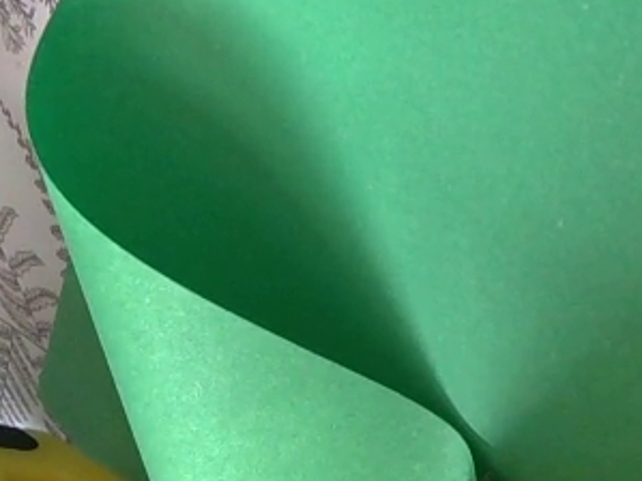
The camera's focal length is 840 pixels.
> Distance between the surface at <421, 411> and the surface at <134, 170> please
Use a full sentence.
The distance separating the surface at <421, 411> and the surface at <134, 170> is roughly 50 millimeters.
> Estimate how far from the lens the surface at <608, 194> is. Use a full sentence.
The camera is separated from the surface at <608, 194> by 67 millimeters.
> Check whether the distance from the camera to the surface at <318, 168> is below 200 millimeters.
Yes
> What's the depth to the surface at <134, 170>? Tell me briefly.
The surface at <134, 170> is at a depth of 114 millimeters.
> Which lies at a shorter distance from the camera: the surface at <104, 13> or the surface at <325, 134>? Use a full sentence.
Between the surface at <104, 13> and the surface at <325, 134>, the one more in the foreground is the surface at <325, 134>.
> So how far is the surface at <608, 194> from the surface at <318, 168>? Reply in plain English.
Straight-line distance, the surface at <608, 194> to the surface at <318, 168>: 34 millimeters.
